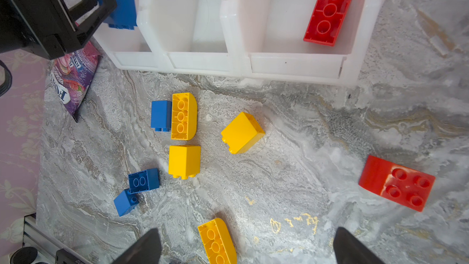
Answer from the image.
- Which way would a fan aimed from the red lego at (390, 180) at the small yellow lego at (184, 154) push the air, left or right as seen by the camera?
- left
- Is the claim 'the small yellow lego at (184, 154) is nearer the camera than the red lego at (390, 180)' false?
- yes
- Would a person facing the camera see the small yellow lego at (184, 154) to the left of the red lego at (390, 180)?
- no
